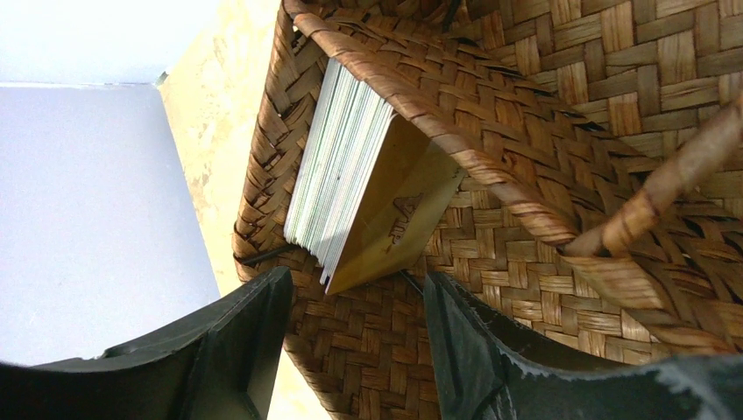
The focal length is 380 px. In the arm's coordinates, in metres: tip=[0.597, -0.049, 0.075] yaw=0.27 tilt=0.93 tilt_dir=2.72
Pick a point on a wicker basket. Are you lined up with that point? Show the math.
Wicker basket: pixel (618, 276)
Spot straight below the gripper: (410, 252)
Error right in the image ≈ 0.090 m
Error up in the image ≈ 0.039 m (measured in the arm's xy plane; from this camera angle, the point appears below the landing spot)
Image right, in the arm's axes = (cos(yaw), sin(yaw)) = (cos(0.27), sin(0.27)) = (0.964, 0.267)
Image up, in the arm's axes = (-sin(yaw), cos(yaw)) = (-0.267, 0.964)
Move = error right × image right + error up × image up = 0.090 × (0.964, 0.267) + 0.039 × (-0.267, 0.964) = (0.076, 0.062) m
New position = tip + move = (0.597, -0.049) + (0.076, 0.062) = (0.673, 0.013) m
Length of the move = √(0.076² + 0.062²) = 0.098 m
Lined up (within 0.02 m)? 0.098 ≥ 0.02, so no
